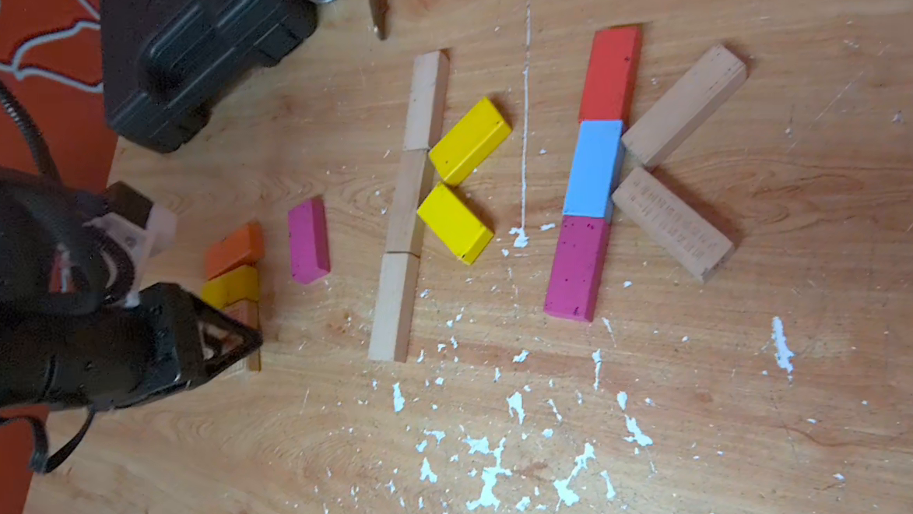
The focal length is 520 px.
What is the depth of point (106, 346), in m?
0.337
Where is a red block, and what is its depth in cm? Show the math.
Pixel: (616, 45)
Edge pixels: (602, 120), (620, 27)
Size in the image = √((620 − 602)² + (120 − 27)²) = 95 px
True size ≈ 6.1 cm
Depth = focal length × true size ÷ size in the image = 520 × 6.1 ÷ 95 = 33.4 cm
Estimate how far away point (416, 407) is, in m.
0.380
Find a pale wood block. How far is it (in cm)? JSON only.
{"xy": [704, 87], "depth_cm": 31.4}
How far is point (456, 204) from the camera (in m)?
0.378
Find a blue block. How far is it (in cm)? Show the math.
Pixel: (595, 158)
Edge pixels: (586, 217), (604, 121)
Size in the image = √((604 − 586)² + (217 − 121)²) = 98 px
True size ≈ 6.1 cm
Depth = focal length × true size ÷ size in the image = 520 × 6.1 ÷ 98 = 32.4 cm
